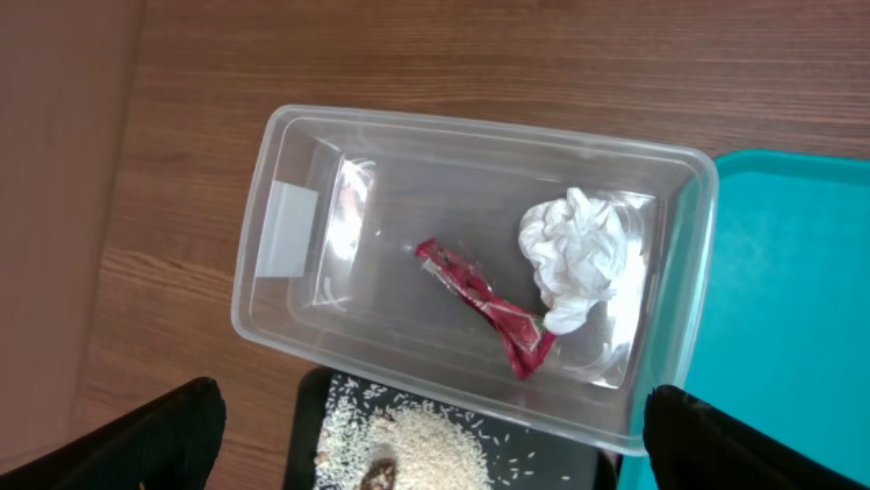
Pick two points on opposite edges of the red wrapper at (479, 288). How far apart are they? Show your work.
Physical size ≈ 12.3 cm
Endpoints: (443, 246), (542, 362)
Size in the image = √((542 − 443)² + (362 − 246)²) = 153 px
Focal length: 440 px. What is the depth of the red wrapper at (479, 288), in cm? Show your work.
Depth = focal length × physical size ÷ size in the image = 440 × 12.3 ÷ 153 = 35.4 cm
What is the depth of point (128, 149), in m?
0.536
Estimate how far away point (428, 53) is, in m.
0.425
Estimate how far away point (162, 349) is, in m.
0.504
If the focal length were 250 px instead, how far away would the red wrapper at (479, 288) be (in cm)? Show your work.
Depth = focal length × physical size ÷ size in the image = 250 × 12.3 ÷ 153 = 20.1 cm
